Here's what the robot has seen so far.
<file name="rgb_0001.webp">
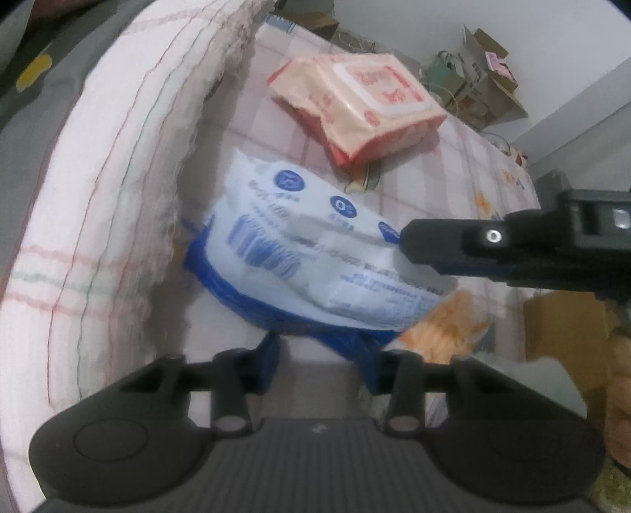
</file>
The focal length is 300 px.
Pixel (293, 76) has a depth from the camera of 22 cm.
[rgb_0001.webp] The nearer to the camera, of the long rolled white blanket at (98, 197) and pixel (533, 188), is the long rolled white blanket at (98, 197).
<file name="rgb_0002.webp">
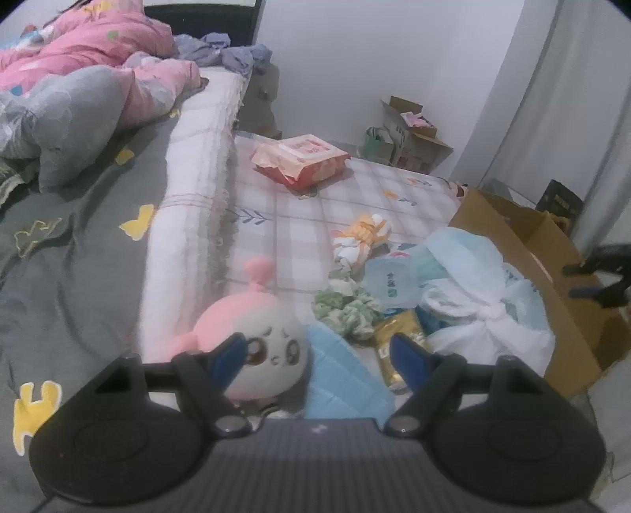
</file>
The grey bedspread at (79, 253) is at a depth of 24 cm.
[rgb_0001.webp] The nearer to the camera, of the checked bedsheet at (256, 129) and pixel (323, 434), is pixel (323, 434).
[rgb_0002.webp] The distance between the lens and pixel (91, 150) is 33 cm.
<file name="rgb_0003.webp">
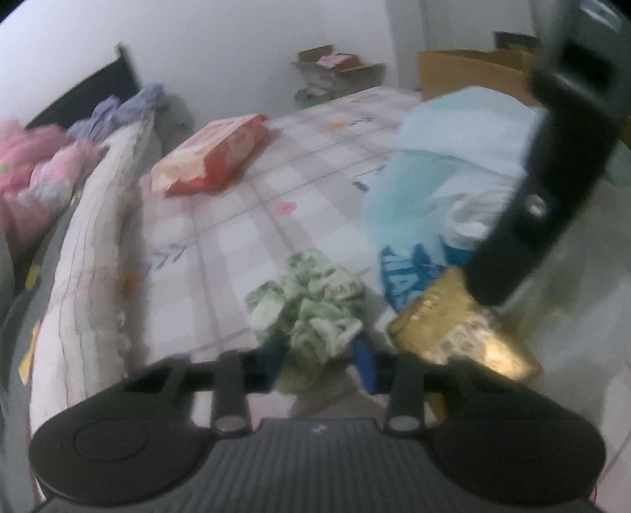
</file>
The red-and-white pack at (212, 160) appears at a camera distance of 33 cm.
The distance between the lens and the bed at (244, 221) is 29 cm.
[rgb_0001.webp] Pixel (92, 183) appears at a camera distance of 10 cm.
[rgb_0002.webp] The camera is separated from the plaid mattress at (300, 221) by 44 cm.
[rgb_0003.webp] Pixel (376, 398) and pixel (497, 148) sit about 16 cm from each other.
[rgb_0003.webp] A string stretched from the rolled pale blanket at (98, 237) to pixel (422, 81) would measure 40 cm.
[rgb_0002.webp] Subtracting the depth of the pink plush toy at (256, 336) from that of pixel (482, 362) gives 5 cm.
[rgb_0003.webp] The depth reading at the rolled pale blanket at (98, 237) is 23 cm.
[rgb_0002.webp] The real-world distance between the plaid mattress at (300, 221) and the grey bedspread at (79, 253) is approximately 31 cm.
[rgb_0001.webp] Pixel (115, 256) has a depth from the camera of 11 cm.
